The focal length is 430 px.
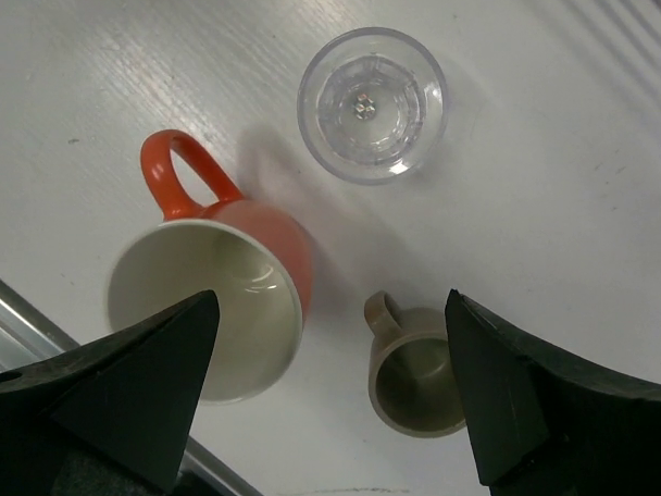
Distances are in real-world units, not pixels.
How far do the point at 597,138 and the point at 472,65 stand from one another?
8.5 centimetres

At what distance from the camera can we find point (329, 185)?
10.14 inches

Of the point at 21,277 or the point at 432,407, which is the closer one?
the point at 432,407

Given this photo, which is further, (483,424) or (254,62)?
(254,62)

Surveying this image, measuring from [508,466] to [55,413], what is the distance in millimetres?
86

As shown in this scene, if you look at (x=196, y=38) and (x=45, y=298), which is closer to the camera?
(x=196, y=38)

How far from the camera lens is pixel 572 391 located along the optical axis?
0.065 m

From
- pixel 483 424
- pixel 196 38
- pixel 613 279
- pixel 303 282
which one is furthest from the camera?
pixel 613 279

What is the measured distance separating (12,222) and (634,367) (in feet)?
1.371

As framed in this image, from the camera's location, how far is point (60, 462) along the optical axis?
7.1cm

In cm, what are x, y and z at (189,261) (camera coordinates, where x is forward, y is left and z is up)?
(22.6, 7.3, -0.7)

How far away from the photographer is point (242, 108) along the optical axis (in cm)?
24.8

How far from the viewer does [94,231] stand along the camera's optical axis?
0.901ft

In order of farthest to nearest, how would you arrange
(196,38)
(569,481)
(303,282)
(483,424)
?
1. (196,38)
2. (303,282)
3. (483,424)
4. (569,481)

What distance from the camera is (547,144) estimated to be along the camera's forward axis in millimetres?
242

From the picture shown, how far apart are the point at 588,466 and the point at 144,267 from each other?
17.2 centimetres

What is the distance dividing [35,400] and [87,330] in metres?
0.261

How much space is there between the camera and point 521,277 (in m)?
0.265

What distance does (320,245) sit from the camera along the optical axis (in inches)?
10.53

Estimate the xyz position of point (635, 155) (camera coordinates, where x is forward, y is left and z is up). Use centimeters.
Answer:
(24.1, -17.8, 5.4)

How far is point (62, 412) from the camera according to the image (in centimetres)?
7.1

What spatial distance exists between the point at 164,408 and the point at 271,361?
0.090 m

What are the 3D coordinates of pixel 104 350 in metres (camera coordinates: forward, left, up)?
(0.093, 0.049, -0.022)
